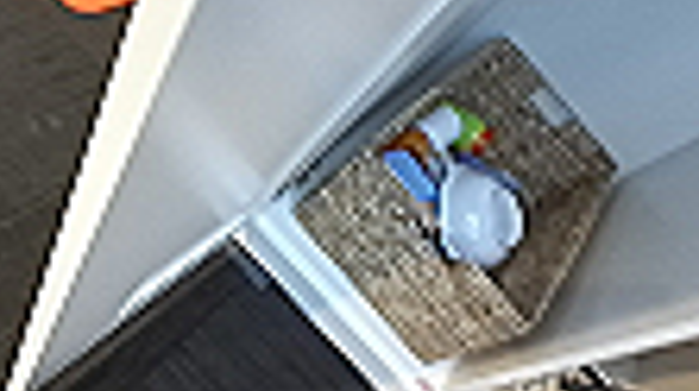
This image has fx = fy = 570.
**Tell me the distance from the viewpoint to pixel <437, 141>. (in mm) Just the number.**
965

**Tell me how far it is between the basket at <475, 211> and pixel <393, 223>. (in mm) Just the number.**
208

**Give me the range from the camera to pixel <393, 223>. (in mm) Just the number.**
743

